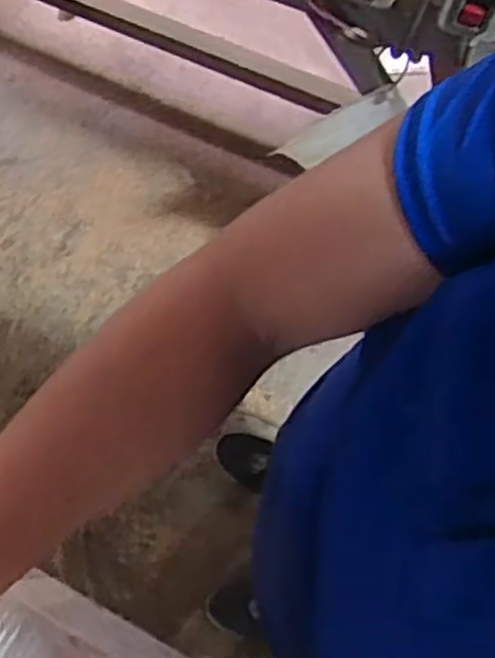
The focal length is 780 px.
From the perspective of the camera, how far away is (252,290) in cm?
34.8

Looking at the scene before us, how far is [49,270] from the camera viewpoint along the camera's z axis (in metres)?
1.546

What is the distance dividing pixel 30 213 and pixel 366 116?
856 mm

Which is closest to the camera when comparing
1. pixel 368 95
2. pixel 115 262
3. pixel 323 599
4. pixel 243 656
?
pixel 323 599

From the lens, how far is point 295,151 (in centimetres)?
101.6

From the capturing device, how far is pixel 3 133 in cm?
166.7

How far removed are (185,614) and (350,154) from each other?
110.9 cm

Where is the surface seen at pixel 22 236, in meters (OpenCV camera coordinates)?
(-0.456, -0.188, 1.548)

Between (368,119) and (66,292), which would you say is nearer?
(368,119)

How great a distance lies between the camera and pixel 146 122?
170.1 cm

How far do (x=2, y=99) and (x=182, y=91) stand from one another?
1.344 ft

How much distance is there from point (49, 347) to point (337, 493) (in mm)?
1184

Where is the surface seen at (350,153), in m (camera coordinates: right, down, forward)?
(0.044, -0.076, 0.339)

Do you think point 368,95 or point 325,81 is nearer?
point 368,95

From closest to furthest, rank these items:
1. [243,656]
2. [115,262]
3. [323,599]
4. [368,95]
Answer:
[323,599], [368,95], [243,656], [115,262]

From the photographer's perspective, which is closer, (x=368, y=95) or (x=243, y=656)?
(x=368, y=95)

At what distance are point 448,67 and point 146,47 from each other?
99.0 cm

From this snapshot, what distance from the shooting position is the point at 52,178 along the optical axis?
5.050ft

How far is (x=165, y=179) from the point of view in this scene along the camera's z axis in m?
1.620

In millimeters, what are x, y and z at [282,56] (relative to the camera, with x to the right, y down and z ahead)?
(70, -557, 1577)

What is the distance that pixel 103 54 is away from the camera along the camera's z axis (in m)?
1.724

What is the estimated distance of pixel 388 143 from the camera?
1.061ft

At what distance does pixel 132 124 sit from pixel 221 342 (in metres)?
1.427
